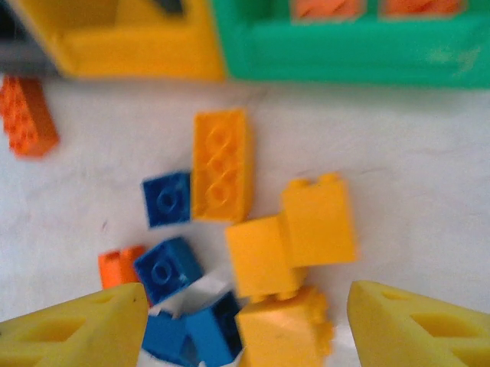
Q: Which way, left or right, should the blue brick @ (167, 193) be pushed, as seen from the camera, to bring it to the middle of the picture? Return JSON.
A: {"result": "right"}
Q: Which image direction, left or right, takes a centred tool toward the blue brick @ (167, 193)? Return JSON.
A: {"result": "left"}
